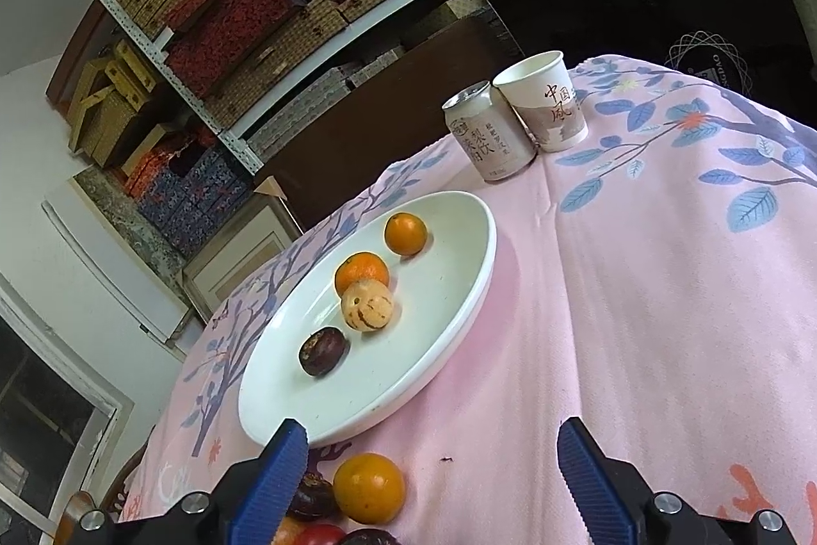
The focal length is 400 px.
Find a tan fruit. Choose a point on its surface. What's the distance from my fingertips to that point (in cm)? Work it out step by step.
Where the fingertips would meet: at (437, 429), depth: about 12.9 cm
Tan fruit: at (368, 305), depth: about 28.3 cm
Ahead = object depth - fingertip depth = 28.3 - 12.9 = 15.4 cm
Right of the fingertips: about -4.9 cm
Down from the fingertips: about -4.7 cm
Total distance = sqrt(ahead^2 + right^2 + down^2) = sqrt(15.4^2 + (-4.9)^2 + (-4.7)^2) = 16.8 cm
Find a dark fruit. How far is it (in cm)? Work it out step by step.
Pixel: (323, 351)
Edges: (304, 370), (342, 332)
Size in pixels = sqrt((342 - 304)^2 + (370 - 332)^2) = 54 px
Physical size: about 4.3 cm
Distance from the camera = focal length * physical size / size in pixels = 400 * 4.3 / 54 = 31.9 cm
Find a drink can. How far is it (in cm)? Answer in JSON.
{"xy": [490, 134], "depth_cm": 33.5}
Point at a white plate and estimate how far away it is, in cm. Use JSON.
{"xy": [464, 243], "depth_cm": 30.6}
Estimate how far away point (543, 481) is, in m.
0.155
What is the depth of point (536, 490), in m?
0.154
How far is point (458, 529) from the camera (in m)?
0.163
